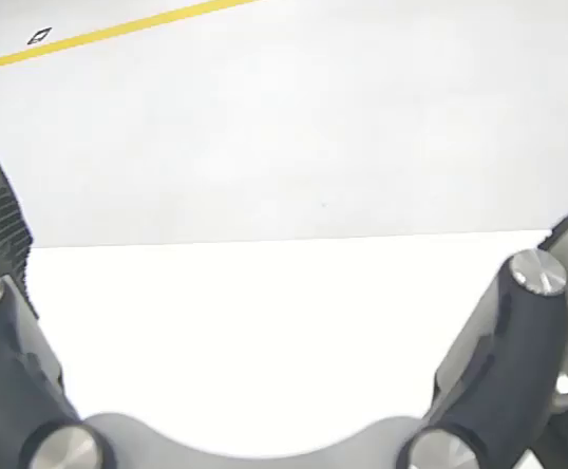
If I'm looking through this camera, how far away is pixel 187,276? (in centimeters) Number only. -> 38.7
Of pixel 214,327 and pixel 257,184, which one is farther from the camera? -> pixel 257,184
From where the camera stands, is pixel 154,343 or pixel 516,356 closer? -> pixel 516,356
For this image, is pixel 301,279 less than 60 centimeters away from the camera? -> Yes.
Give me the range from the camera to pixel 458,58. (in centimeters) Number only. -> 124.8
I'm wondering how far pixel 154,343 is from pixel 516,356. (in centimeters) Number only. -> 32.3
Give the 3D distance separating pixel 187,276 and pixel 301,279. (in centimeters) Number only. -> 9.2
